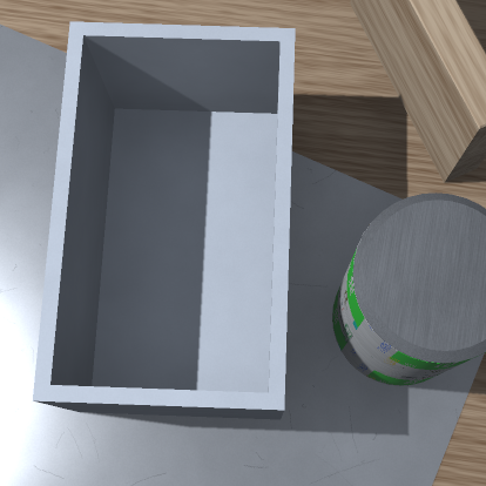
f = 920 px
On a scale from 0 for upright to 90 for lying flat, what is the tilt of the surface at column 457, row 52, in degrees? 90
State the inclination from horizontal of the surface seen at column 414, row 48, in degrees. 90
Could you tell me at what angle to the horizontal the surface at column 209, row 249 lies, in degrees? 0
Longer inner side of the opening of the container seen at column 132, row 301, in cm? 15.1
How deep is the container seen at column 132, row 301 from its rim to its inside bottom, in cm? 8.8
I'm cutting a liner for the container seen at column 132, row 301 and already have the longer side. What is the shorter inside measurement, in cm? 8.7
